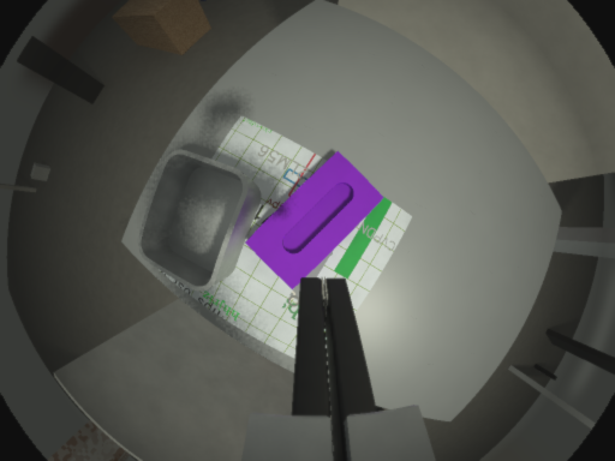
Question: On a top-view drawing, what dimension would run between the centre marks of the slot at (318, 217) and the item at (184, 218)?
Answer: 14.1 cm

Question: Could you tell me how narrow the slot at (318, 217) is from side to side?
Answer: 2.6 cm

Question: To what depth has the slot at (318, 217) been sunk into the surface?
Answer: 1.0 cm

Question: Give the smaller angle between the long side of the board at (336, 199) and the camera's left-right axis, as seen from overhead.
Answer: 45 deg

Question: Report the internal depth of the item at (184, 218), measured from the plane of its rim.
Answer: 5.9 cm

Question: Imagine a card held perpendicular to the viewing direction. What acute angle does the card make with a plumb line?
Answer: 89 deg

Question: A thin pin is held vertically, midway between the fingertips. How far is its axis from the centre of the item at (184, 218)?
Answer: 14.3 cm

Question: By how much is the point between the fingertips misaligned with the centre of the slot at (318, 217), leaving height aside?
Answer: 4.9 cm

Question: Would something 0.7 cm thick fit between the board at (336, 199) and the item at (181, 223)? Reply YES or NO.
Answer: NO

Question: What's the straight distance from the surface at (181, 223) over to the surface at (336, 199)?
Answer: 20.6 cm

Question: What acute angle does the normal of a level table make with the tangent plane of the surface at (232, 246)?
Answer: 1 deg

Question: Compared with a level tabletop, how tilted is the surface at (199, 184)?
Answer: 0 deg

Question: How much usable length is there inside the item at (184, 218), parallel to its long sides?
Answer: 12.3 cm

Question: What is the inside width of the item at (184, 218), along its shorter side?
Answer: 10.2 cm

